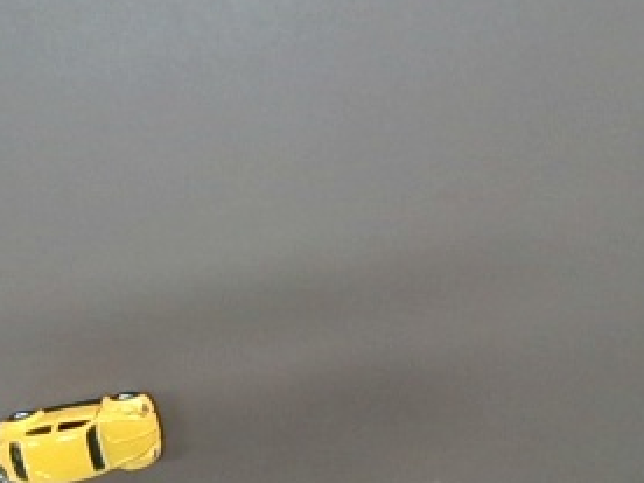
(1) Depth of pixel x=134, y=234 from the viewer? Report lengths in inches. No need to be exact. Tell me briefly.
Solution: The distance from the camera to pixel x=134, y=234 is 22 in.
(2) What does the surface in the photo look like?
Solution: A plain, smooth grey surface
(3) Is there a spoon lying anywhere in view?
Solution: No, there is no spoon in view.
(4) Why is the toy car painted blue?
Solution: It's actually yellow, not blue.
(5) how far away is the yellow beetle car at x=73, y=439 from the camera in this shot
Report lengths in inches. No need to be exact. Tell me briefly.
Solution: The yellow beetle car at x=73, y=439 is at a depth of 22 in.
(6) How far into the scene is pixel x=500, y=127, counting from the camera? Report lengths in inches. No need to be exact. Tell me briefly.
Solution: The distance from the camera to pixel x=500, y=127 is 22 in.
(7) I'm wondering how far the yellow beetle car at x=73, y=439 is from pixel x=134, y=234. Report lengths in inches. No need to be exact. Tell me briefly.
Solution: The real-world distance between pixel x=134, y=234 and the yellow beetle car at x=73, y=439 is approximately 5 in.
